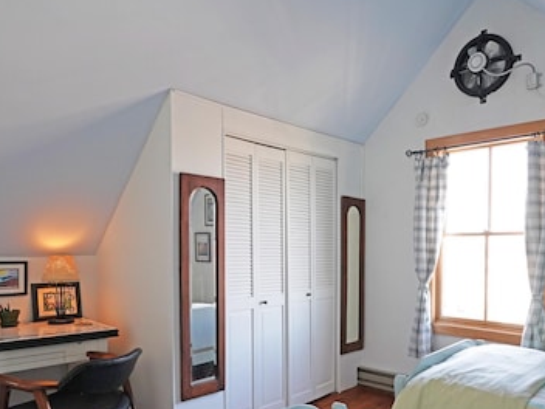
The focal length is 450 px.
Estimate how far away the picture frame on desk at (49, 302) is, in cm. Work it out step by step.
Endpoints: (31, 301), (81, 301)
True size ~ 36.8 cm
Apparent size = 81 - 31 = 50 px
Depth = focal length * true size / apparent size = 450 * 36.8 / 50 = 331.2 cm
